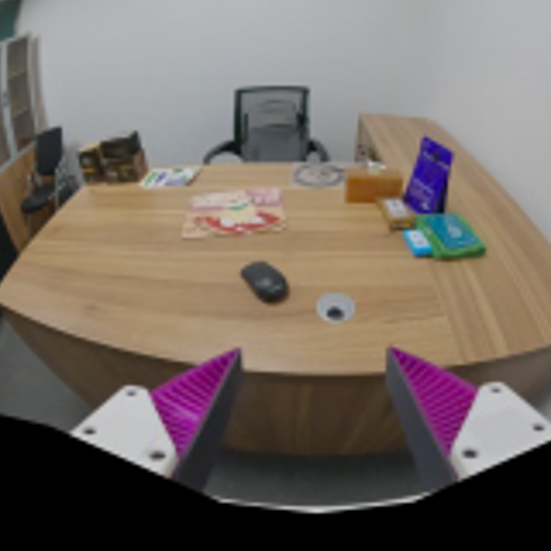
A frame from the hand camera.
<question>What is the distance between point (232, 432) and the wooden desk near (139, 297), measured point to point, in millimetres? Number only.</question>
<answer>478</answer>
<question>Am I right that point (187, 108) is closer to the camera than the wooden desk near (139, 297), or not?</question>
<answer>no</answer>
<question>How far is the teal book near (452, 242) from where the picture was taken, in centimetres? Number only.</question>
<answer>59.2</answer>
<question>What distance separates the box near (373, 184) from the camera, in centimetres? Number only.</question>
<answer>73.6</answer>
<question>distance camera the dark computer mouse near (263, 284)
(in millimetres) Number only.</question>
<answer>544</answer>
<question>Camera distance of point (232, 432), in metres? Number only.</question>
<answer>0.783</answer>
